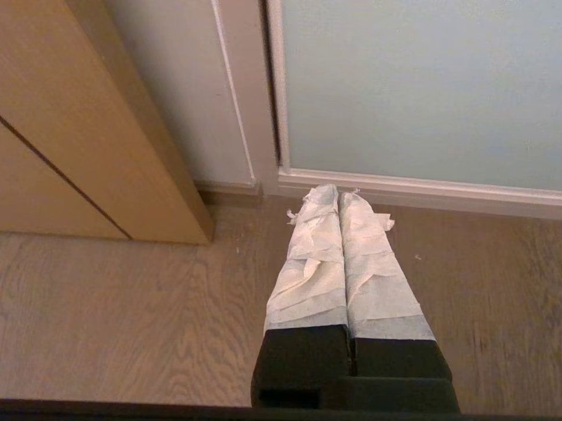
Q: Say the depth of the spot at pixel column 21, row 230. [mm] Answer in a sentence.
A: The spot at pixel column 21, row 230 is at a depth of 737 mm.
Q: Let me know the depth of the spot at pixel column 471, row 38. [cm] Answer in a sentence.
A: In this image, the depth of the spot at pixel column 471, row 38 is roughly 42.9 cm.
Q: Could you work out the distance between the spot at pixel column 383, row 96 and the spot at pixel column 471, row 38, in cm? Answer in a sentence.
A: The spot at pixel column 383, row 96 and the spot at pixel column 471, row 38 are 13.0 cm apart.
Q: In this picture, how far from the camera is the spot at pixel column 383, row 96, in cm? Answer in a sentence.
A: The camera sees the spot at pixel column 383, row 96 at a depth of 52.7 cm.
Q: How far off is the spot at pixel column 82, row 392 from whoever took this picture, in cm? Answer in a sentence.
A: The z-distance from the camera to the spot at pixel column 82, row 392 is 64.3 cm.
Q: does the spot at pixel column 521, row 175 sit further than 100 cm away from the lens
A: no
